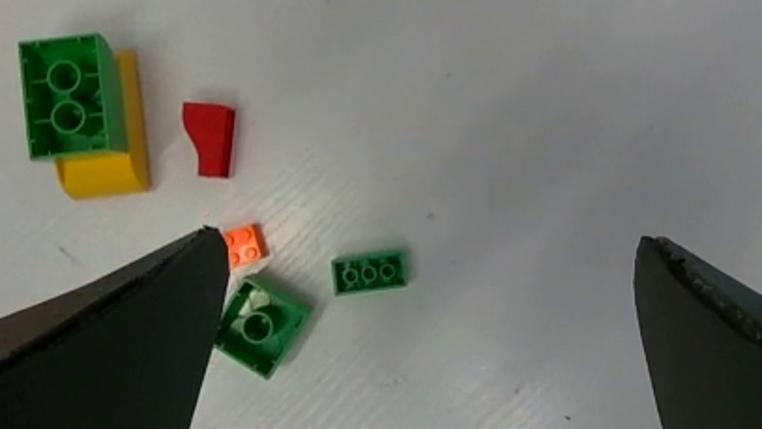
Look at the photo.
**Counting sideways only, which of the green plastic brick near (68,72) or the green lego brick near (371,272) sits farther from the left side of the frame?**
The green lego brick

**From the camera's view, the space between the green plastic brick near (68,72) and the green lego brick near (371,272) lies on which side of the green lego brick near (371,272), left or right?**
Left

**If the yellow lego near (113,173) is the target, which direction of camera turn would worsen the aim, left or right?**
Right

